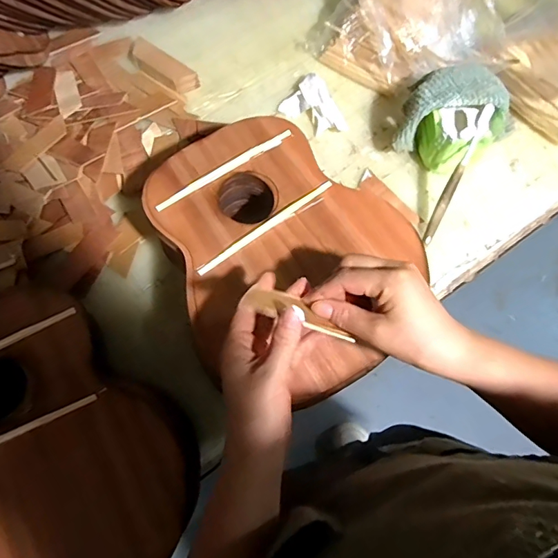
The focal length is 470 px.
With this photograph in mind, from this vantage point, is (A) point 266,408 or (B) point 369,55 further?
(B) point 369,55

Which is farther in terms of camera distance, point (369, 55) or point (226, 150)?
point (369, 55)

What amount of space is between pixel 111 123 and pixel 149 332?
292mm

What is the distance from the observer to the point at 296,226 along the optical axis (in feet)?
1.63

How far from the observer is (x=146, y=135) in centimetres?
65.1

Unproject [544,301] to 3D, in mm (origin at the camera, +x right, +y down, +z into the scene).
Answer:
(810, 68, 1424)

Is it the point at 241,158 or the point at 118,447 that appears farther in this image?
the point at 241,158

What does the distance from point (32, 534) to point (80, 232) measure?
34.0cm

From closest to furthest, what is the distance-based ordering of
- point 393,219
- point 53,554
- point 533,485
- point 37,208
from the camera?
1. point 533,485
2. point 53,554
3. point 393,219
4. point 37,208

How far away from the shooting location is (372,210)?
19.87 inches

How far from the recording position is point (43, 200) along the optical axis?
58.9 centimetres

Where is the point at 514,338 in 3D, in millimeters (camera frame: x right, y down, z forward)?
(691, 175, 1368)

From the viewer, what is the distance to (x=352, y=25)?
681mm

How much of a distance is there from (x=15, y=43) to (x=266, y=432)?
0.62 meters

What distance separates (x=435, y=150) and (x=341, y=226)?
0.21m

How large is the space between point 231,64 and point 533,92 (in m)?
0.43

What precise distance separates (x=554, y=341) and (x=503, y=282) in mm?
230

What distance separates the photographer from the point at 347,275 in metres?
0.38

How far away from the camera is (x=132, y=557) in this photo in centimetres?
40.9

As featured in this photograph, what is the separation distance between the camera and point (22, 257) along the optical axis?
1.852 ft

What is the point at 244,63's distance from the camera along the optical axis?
714 millimetres

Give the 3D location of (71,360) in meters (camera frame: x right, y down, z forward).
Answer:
(-0.199, 0.078, 0.449)

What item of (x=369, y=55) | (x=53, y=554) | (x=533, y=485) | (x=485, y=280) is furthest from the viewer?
(x=485, y=280)
